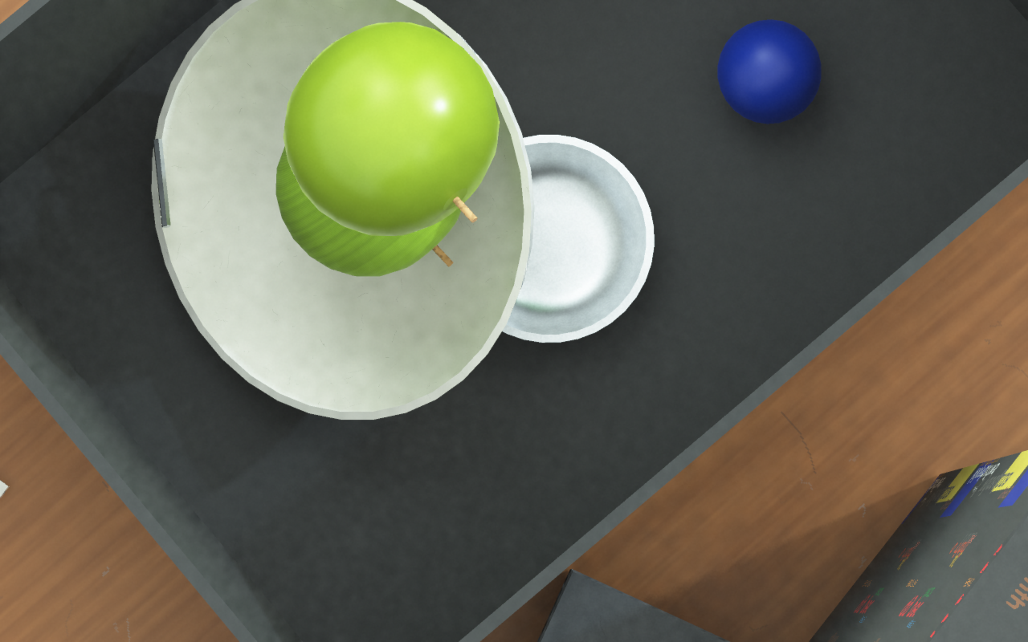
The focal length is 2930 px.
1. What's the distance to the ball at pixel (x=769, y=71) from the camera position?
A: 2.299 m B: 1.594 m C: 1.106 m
C
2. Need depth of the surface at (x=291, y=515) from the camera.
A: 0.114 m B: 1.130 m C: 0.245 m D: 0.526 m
B
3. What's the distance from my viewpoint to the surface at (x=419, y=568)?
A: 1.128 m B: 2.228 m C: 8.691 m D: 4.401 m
A
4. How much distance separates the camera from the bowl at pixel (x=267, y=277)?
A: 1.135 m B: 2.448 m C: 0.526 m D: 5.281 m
A
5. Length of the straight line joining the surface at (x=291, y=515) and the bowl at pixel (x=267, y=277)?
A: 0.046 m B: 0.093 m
B
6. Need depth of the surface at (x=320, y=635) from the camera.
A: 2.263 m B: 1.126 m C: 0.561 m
B
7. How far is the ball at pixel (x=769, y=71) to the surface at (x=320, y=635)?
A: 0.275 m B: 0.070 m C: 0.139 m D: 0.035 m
A
